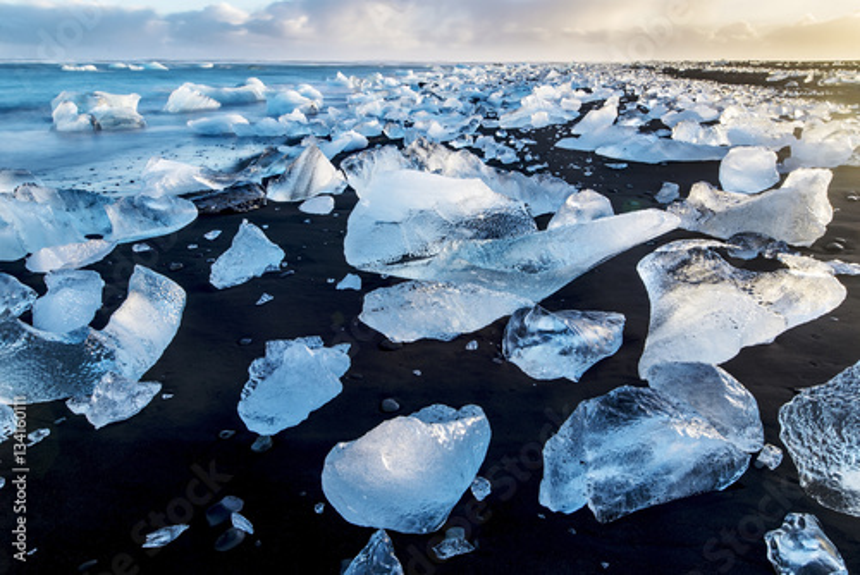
**The small ice shard located at x=633, y=455, length end to end? Report lengths in feet.**
1.5 feet

**what is distance of the small ice shard located at x=633, y=455 to the camera
Report lengths in feet.**
4.0 feet

